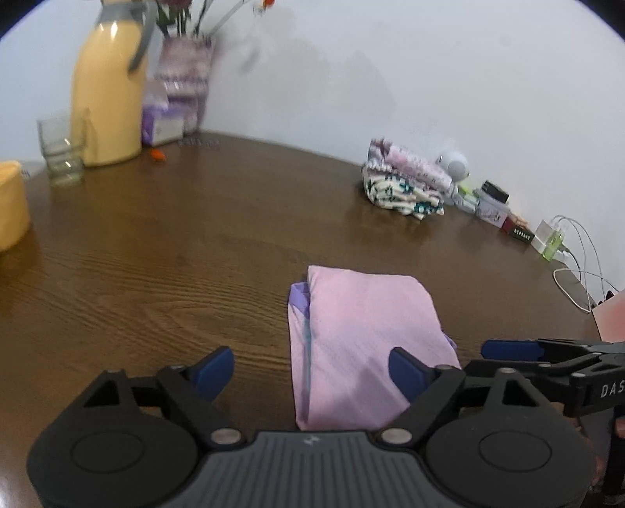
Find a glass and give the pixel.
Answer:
(63,152)

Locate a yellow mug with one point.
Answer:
(12, 207)

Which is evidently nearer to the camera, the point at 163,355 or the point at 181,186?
the point at 163,355

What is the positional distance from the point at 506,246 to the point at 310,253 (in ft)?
1.68

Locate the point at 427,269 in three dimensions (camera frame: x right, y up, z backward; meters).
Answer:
(0.151, 0.018, -0.358)

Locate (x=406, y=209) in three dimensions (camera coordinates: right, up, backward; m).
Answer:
(0.163, 0.129, -0.475)

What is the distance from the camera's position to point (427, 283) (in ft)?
1.09

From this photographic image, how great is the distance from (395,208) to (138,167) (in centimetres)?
44.3

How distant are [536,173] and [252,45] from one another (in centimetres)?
85.5

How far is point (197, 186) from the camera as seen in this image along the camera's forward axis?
14.53 inches

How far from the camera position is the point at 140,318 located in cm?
19.1

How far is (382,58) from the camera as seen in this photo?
20.01 inches

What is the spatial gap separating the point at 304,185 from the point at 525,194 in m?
0.70

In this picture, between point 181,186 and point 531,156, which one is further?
point 531,156

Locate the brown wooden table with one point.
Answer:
[156,254]

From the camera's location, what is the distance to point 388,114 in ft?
1.96

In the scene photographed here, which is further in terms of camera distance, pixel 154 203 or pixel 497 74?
pixel 497 74

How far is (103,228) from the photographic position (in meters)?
0.25

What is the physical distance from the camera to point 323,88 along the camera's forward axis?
1.870 ft

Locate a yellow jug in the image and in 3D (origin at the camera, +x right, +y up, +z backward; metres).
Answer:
[106,98], at (-0.319, 0.286, -0.290)

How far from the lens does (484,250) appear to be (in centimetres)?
48.2

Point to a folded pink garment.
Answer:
(363,332)
